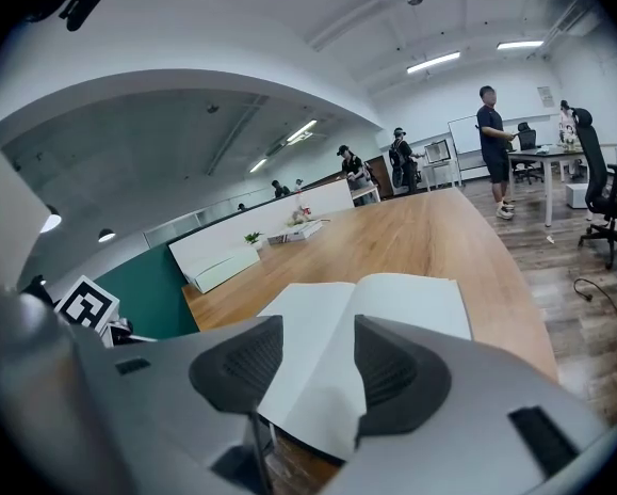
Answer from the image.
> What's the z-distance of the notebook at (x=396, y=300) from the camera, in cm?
17.2 cm
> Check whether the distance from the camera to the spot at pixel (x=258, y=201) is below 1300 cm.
yep
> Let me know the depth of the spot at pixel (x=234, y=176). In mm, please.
5652 mm
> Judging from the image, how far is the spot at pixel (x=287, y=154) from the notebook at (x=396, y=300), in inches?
249.3 in
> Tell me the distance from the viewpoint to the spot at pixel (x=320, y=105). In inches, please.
72.6 in
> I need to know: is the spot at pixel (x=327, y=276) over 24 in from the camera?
nope
